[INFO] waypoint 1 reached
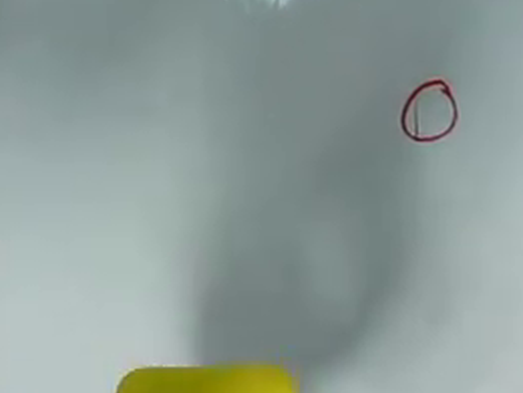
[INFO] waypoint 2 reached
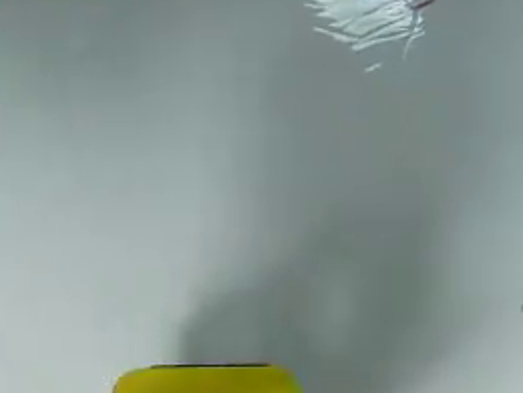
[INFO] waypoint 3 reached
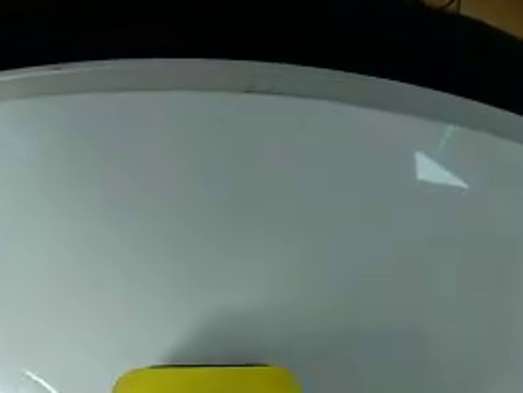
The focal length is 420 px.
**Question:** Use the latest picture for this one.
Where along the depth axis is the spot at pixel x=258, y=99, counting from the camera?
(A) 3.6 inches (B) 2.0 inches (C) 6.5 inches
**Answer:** C

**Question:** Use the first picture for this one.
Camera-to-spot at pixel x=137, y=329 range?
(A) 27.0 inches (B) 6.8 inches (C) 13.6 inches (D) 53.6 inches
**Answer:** B

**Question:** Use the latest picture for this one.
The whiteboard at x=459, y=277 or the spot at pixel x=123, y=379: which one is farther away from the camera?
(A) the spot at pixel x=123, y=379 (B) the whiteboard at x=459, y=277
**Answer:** B

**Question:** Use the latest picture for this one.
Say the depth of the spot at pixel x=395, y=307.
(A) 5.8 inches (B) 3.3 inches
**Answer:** A

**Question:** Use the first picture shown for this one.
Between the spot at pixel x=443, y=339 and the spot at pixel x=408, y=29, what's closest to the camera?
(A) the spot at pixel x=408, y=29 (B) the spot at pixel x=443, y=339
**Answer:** B

